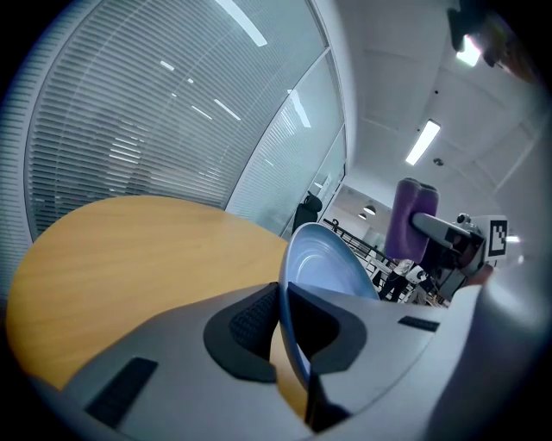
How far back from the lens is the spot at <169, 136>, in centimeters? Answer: Its depth is about 39.8 cm.
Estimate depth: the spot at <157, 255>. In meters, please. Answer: I'd say 0.227 m.
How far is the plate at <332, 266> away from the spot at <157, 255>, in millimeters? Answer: Around 355 mm.
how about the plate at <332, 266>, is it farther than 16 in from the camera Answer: no
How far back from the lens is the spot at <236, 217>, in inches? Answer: Around 30.1 in.
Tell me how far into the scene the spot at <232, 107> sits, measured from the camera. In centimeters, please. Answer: The spot at <232, 107> sits about 51.8 cm away.
